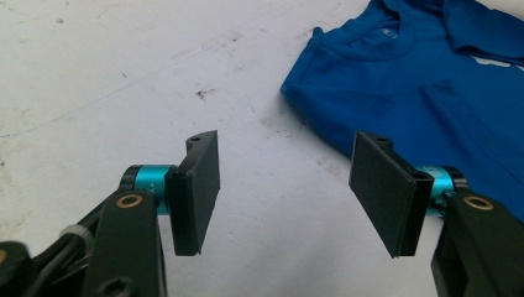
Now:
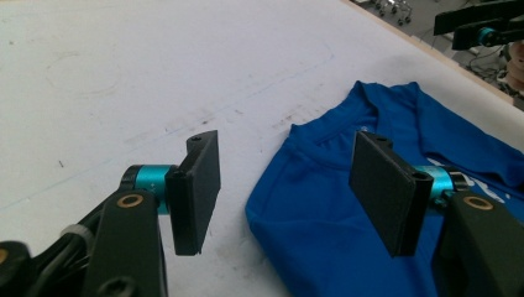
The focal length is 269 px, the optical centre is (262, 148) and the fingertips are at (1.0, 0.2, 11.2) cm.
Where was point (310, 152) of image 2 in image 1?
[334, 47]
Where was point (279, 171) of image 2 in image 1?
[306, 64]
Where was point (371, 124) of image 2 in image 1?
[393, 27]
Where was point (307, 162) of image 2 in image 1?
[332, 56]
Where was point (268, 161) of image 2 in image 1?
[296, 61]
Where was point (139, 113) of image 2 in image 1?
[177, 38]
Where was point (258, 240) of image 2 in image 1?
[297, 108]
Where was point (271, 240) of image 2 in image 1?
[310, 102]
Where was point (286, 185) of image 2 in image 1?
[314, 74]
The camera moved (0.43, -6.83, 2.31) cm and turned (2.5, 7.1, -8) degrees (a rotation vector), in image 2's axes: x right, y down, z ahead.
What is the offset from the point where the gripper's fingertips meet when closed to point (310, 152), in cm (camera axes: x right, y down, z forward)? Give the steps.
Same point in image 1: (334, 47)
Lens distortion: small
Without the rotation = (334, 47) rotated by (-2.5, -7.1, 8) degrees = (310, 71)
Parallax in y = 71 − 152 = -81 px
Pixels from centre = 71 − 148 = -77 px
Depth = (focal length × move down − pixels from centre × move ahead) / parallax = (269 × (-6.83) − (-77) × 2.31) / (-81) = (-1837.27 − (-177.87)) / (-81) = -1659.4 / (-81) = 20.5 cm
Right of the camera = (x − centre x) × depth / focal length = (310 − 262) × 20.5 / 269 = 3.7 cm
Down from the camera = (y − centre y) × depth / focal length = (152 − 148) × 20.5 / 269 = 0.3 cm
Offset = (right, down, depth) − fingertips = (3.7, 0.3, 20.5) − (1.0, 0.2, 11.2) = (2.7, 0.1, 9.3) cm
Is that point where the fingertips would close? no
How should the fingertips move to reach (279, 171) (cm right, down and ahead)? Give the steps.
Same point in image 1: (306, 64)
Lens distortion: small
Without the rotation = (306, 64) rotated by (-2.5, -7.1, 8) degrees = (282, 82)
Parallax in y = 82 − 171 = -89 px
Pixels from centre = 82 − 148 = -66 px
Depth = (focal length × move down − pixels from centre × move ahead) / parallax = (269 × (-6.83) − (-66) × 2.31) / (-89) = (-1837.27 − (-152.46)) / (-89) = -1684.81 / (-89) = 18.9 cm
Right of the camera = (x − centre x) × depth / focal length = (279 − 262) × 18.9 / 269 = 1.2 cm
Down from the camera = (y − centre y) × depth / focal length = (171 − 148) × 18.9 / 269 = 1.6 cm
Offset = (right, down, depth) − fingertips = (1.2, 1.6, 18.9) − (1.0, 0.2, 11.2) = (0.2, 1.4, 7.7) cm
Is that point where the fingertips would close? no
